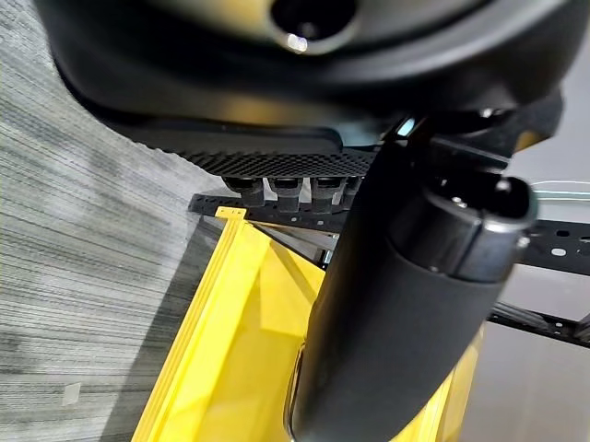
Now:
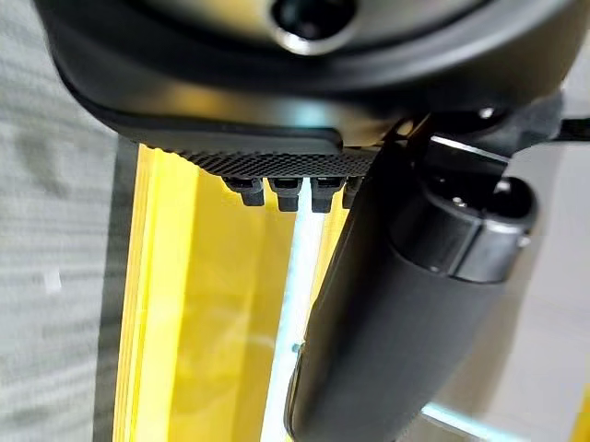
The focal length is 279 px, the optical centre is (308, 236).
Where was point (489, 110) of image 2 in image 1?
on the gripper
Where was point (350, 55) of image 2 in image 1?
on the gripper
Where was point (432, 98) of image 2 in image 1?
on the gripper
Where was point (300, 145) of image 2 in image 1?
on the gripper
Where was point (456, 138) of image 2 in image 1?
on the gripper
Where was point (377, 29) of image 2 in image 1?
on the gripper
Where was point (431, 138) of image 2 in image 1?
on the gripper
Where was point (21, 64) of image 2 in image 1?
[129, 201]
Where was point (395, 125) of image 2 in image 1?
on the gripper
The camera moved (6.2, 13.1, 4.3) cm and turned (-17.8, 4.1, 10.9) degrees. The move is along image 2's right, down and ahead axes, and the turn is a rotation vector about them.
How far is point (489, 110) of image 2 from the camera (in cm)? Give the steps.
In image 1: it moves with the camera, so can't triangulate
Depth ≈ 4.9 cm
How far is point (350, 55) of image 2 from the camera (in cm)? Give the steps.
In image 1: it moves with the camera, so can't triangulate
Depth ≈ 4.3 cm
